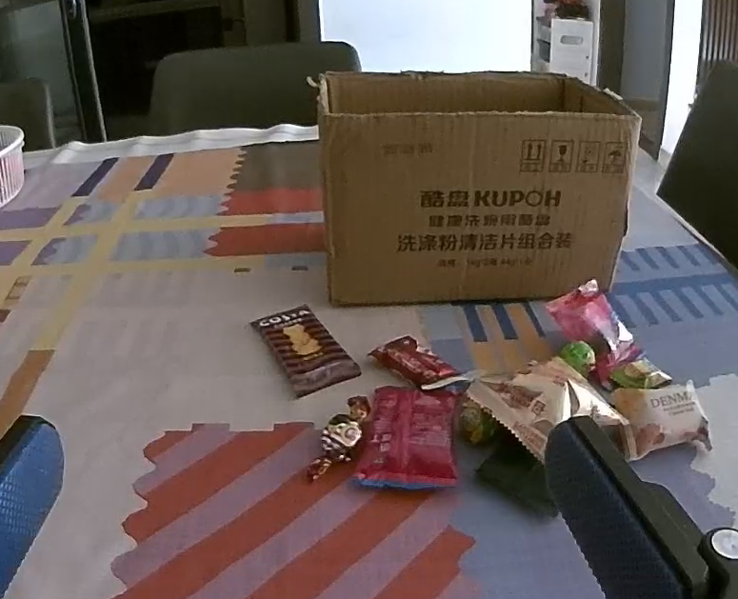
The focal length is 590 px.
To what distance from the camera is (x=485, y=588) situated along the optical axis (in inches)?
10.05

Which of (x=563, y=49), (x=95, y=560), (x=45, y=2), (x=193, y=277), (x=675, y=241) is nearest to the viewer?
(x=95, y=560)

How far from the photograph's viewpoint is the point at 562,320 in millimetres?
385

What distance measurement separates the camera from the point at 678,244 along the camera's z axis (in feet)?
1.750

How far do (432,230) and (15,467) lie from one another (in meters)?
0.359

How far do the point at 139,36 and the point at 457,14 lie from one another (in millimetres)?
2333

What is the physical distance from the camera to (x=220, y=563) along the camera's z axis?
26.7cm

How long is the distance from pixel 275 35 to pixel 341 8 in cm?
26.7

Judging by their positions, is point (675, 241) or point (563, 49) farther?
point (563, 49)

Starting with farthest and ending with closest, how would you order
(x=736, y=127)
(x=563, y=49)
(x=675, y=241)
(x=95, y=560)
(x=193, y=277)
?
(x=563, y=49), (x=736, y=127), (x=675, y=241), (x=193, y=277), (x=95, y=560)

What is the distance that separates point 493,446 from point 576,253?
0.587 feet

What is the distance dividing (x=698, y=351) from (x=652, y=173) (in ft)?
8.819

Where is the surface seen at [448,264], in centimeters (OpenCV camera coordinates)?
(6.0, -2.6, 43.4)

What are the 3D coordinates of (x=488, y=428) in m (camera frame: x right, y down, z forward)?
(0.070, 0.074, 0.329)

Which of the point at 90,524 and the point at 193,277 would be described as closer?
the point at 90,524

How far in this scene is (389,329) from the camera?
0.433 m

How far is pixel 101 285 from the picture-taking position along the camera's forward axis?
0.488 meters

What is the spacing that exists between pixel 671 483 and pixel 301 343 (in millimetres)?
262

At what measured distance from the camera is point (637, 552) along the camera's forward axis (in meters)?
0.075

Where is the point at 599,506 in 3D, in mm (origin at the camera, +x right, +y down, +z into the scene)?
(39, 35, 88)

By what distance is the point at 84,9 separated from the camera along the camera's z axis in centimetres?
149.1

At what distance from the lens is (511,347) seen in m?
0.413

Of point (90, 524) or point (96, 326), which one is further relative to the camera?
point (96, 326)
